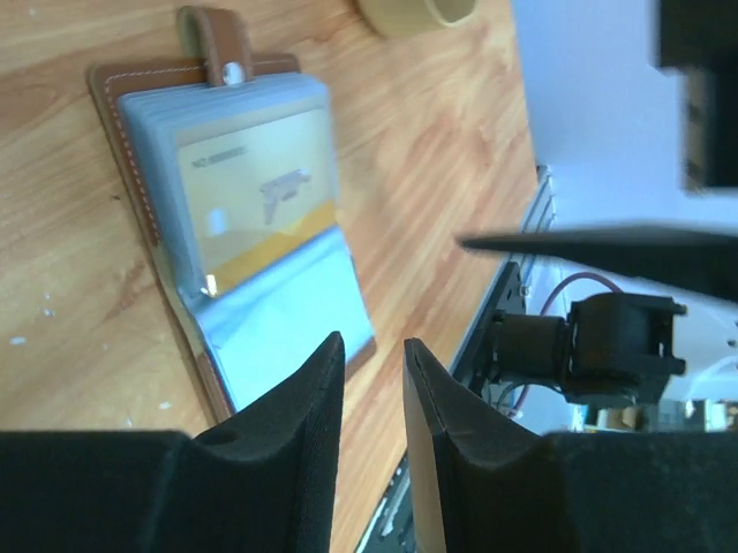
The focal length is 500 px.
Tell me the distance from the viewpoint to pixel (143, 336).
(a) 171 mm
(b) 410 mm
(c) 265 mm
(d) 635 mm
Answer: a
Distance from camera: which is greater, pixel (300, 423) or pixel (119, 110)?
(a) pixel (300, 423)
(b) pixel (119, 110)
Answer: b
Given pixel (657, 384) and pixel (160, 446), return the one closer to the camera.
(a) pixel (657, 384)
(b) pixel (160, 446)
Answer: b
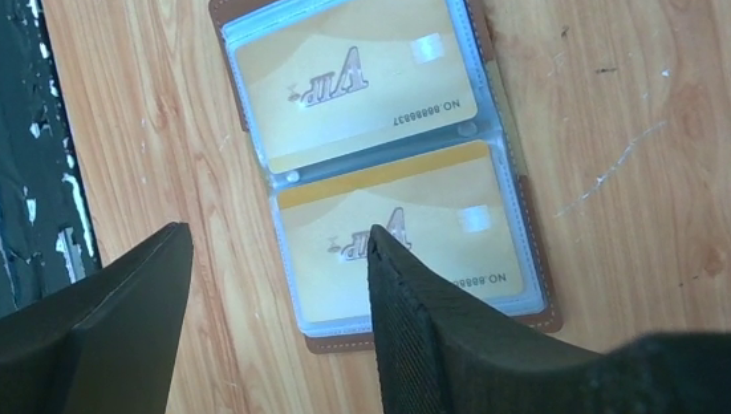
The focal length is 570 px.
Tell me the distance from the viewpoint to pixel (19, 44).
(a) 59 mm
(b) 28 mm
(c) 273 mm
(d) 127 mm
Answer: c
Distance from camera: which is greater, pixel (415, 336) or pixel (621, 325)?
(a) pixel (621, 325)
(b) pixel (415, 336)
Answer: a
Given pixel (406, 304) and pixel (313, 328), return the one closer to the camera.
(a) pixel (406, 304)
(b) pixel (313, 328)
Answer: a
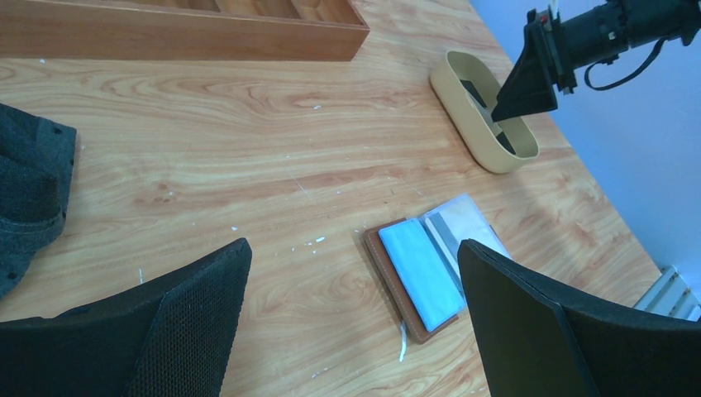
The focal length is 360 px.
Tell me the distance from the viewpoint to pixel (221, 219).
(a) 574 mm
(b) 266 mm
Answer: b
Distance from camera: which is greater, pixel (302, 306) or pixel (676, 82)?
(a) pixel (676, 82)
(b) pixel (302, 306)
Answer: a
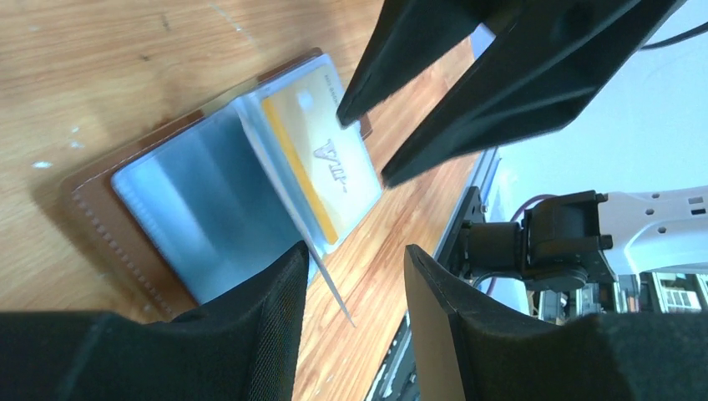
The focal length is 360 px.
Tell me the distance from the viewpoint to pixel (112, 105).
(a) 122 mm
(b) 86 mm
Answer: a
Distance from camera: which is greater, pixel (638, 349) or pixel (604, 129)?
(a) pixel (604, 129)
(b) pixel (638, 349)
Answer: a
